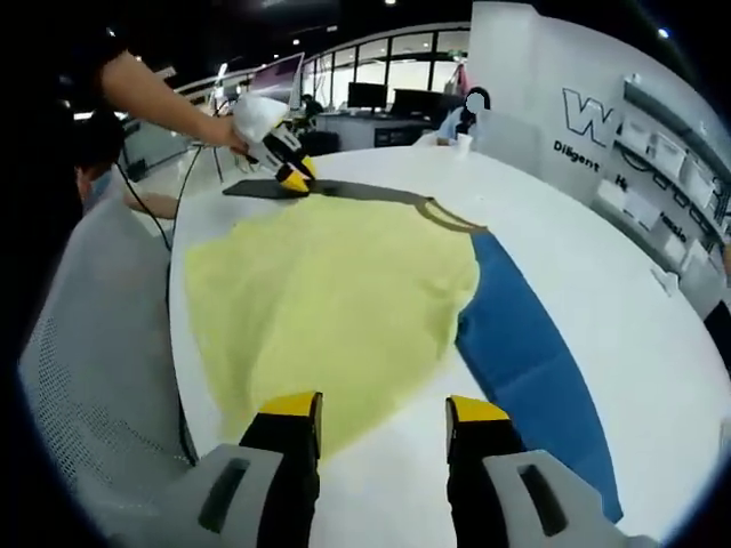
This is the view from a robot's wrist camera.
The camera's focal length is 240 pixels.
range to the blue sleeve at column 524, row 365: 19.0 centimetres
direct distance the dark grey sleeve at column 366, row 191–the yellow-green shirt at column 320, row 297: 28.1 centimetres
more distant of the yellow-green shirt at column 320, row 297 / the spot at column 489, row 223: the spot at column 489, row 223
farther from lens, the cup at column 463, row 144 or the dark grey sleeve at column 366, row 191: the cup
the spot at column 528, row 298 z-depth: 25.5 centimetres
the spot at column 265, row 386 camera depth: 16.3 centimetres
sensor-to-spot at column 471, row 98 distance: 149.1 centimetres
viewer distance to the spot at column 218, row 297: 22.7 centimetres
